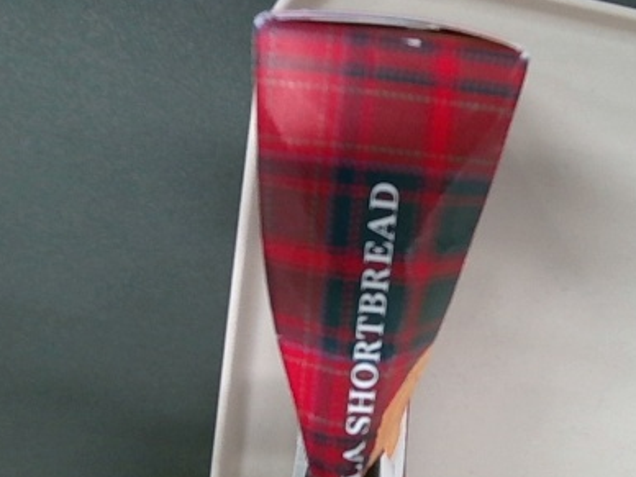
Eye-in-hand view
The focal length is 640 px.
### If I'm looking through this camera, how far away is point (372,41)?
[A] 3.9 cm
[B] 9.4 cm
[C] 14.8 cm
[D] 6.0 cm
B

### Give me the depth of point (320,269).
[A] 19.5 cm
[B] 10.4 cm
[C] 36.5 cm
B

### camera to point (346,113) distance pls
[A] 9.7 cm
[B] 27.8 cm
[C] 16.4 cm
A

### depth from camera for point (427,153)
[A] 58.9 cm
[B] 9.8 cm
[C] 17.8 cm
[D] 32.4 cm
B

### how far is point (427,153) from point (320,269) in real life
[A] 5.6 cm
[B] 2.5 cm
B

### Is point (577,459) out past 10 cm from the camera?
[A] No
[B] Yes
B

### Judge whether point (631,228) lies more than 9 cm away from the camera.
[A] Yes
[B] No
A

